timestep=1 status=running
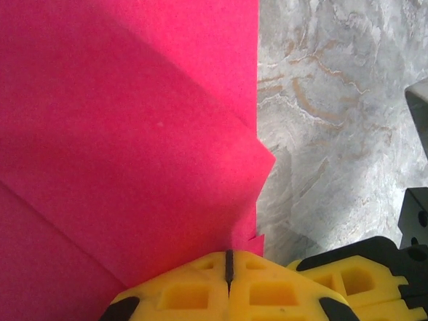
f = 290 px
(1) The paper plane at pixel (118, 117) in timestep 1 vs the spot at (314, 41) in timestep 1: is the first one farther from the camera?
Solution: No.
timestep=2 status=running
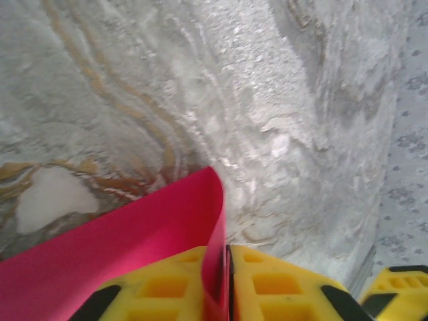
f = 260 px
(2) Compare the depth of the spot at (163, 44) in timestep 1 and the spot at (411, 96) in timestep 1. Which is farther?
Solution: The spot at (411, 96) in timestep 1.
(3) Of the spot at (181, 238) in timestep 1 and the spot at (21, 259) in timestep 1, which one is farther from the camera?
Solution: The spot at (181, 238) in timestep 1.
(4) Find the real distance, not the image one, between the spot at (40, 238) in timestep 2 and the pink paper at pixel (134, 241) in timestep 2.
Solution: About 3.2 centimeters.
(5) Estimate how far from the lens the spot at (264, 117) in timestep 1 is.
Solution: About 9.0 centimeters.
